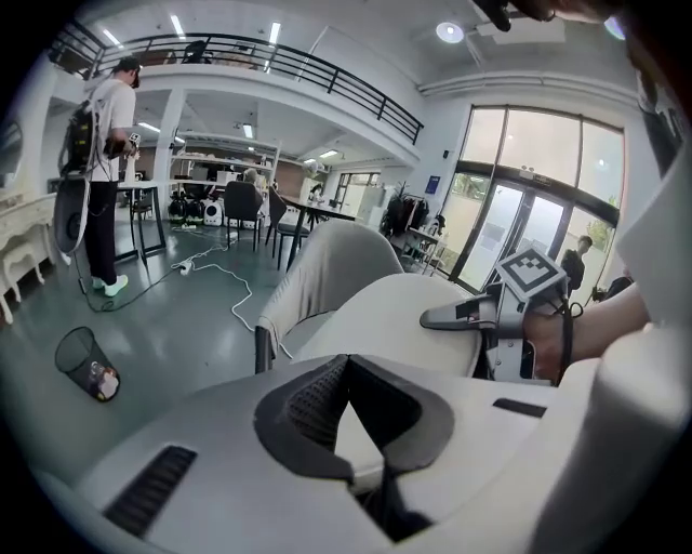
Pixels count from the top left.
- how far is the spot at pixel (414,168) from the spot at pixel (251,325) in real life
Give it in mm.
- 4809 mm
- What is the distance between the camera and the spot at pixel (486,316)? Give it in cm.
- 15.4 cm
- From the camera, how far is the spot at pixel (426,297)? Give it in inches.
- 9.7 in
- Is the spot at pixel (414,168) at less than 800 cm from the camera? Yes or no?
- yes
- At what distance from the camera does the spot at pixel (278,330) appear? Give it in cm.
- 27.9 cm
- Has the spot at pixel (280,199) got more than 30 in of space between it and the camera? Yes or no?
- yes
